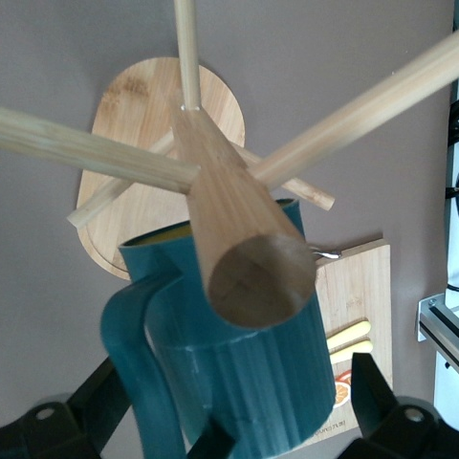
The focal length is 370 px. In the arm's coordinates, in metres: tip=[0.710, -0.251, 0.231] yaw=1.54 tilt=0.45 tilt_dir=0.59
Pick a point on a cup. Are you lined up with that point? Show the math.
Cup: at (243, 373)
Where the gripper would land: (241, 373)
Error right in the picture ≈ -0.005 m
Error up in the picture ≈ 0.033 m
Picture right, in the arm's axes = (cos(yaw), sin(yaw)) = (cos(1.54), sin(1.54)) = (0.031, 1.000)
Picture up, in the arm's axes = (-sin(yaw), cos(yaw)) = (-1.000, 0.031)
Move = error right * picture right + error up * picture up = -0.005 * (0.031, 1.000) + 0.033 * (-1.000, 0.031) = (-0.033, -0.004) m
New position = tip + move = (0.710, -0.251) + (-0.033, -0.004) = (0.677, -0.255) m
Distance to move = sqrt((-0.033)^2 + (-0.004)^2) = 0.033 m
Lined up (within 0.02 m)? 0.033 >= 0.02, so no
